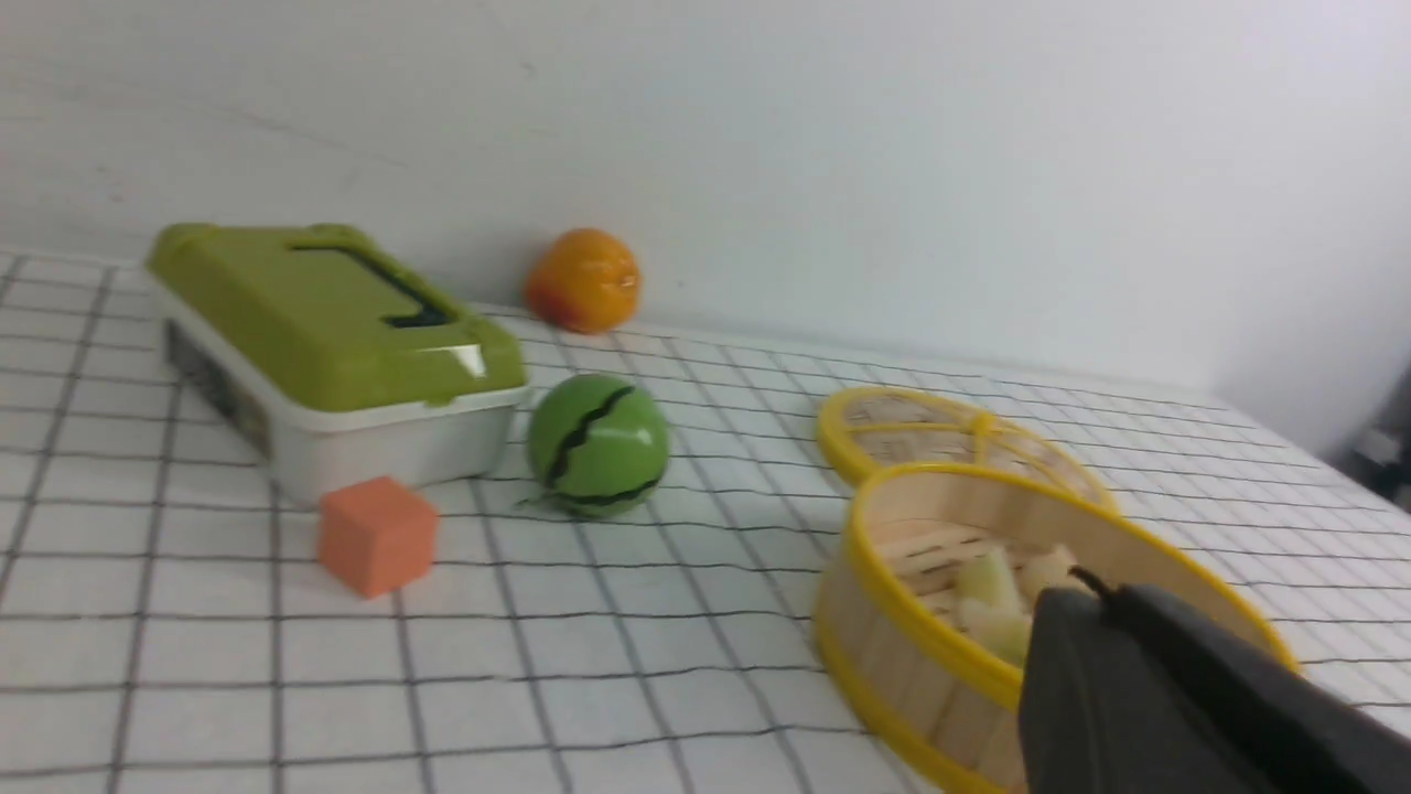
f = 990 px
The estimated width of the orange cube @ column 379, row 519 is 5 centimetres.
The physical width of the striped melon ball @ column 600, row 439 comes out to 7 centimetres.
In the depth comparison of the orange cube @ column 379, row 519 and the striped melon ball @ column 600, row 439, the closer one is the orange cube.
